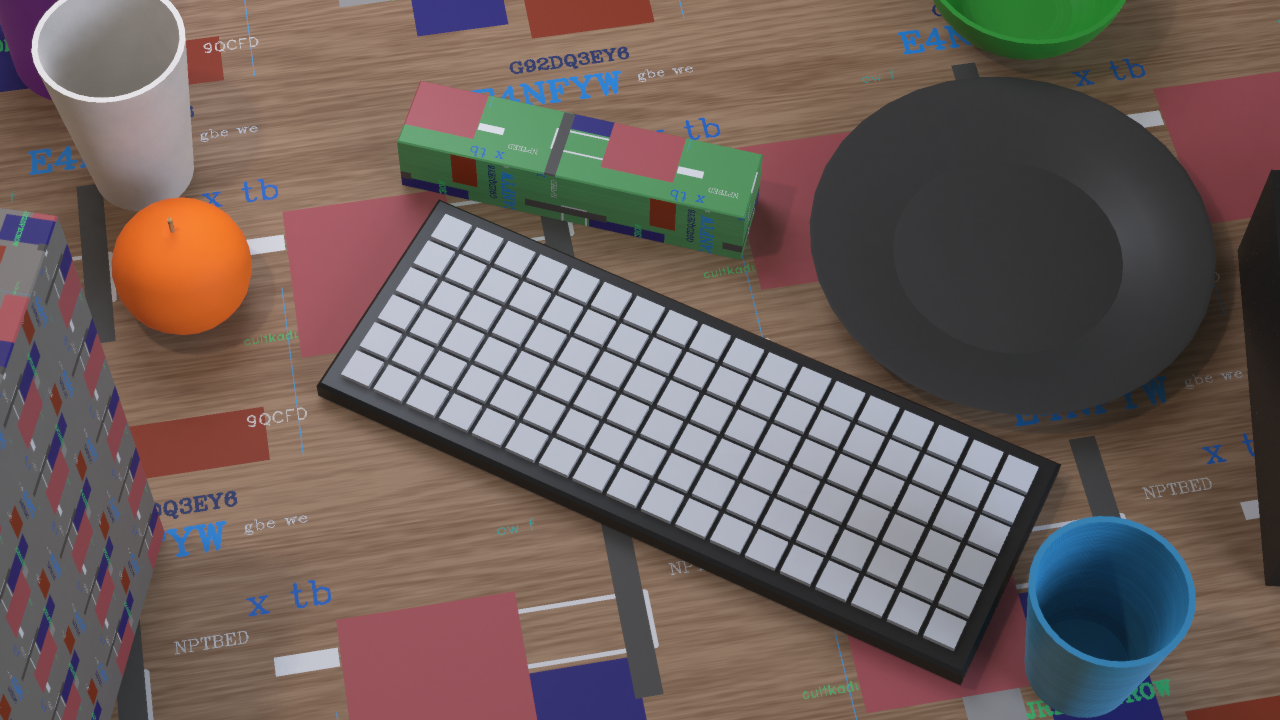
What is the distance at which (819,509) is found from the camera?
1196mm

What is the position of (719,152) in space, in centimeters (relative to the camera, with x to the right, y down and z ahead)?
(4.2, -11.0, 127.7)

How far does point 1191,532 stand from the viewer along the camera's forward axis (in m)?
1.212

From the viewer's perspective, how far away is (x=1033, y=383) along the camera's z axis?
1240 mm

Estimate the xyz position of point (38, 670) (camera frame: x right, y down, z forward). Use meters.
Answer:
(-0.255, 0.132, 1.023)

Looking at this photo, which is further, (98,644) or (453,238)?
(453,238)

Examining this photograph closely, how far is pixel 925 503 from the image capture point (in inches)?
47.20

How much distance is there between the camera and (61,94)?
1.203 m

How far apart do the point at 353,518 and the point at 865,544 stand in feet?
0.839

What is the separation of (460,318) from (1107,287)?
344 millimetres

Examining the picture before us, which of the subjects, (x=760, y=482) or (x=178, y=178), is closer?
(x=760, y=482)

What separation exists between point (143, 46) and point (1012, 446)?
19.64 inches

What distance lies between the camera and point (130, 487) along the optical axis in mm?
1127

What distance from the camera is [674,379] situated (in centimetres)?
123.6

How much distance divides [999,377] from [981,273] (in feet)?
0.227

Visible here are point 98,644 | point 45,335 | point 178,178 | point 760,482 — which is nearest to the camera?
point 45,335

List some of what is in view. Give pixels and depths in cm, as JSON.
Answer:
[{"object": "cup", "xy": [1103, 613], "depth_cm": 117.3}, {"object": "keyboard", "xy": [696, 438], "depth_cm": 121.6}]

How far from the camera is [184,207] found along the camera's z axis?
1.227m
